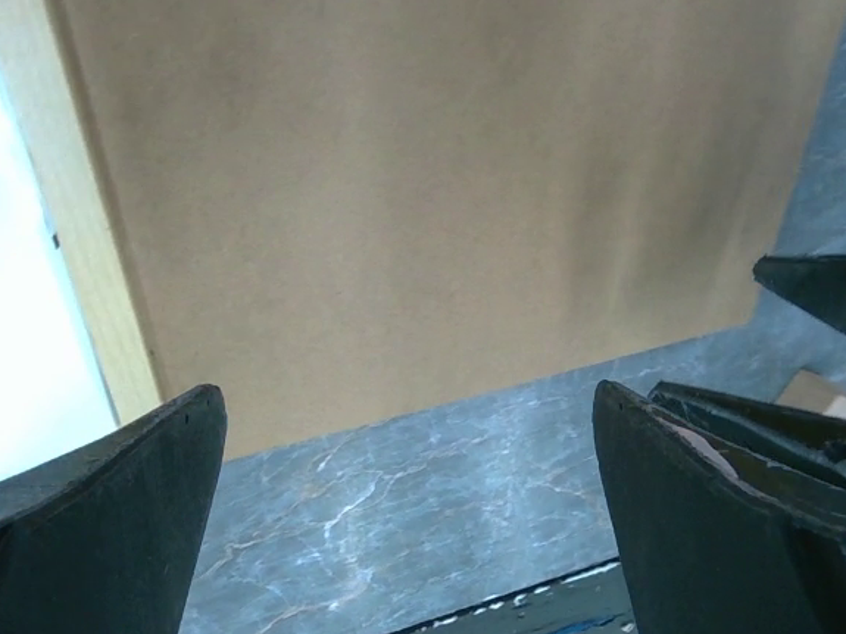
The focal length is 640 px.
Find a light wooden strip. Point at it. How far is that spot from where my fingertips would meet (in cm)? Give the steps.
Where the fingertips would meet: at (406, 399), depth ~ 14.9 cm
Light wooden strip: at (16, 9), depth ~ 17.0 cm
Ahead = object depth - fingertip depth = 17.0 - 14.9 = 2.1 cm
Right of the fingertips ~ -10.6 cm
Down from the fingertips ~ -10.3 cm
Distance = sqrt(ahead**2 + right**2 + down**2) = sqrt(2.1**2 + (-10.6)**2 + (-10.3)**2) = 14.9 cm
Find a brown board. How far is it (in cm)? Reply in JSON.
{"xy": [449, 162], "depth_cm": 24.1}
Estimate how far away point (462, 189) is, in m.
0.248
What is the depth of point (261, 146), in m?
0.212
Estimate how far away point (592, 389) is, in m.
0.339
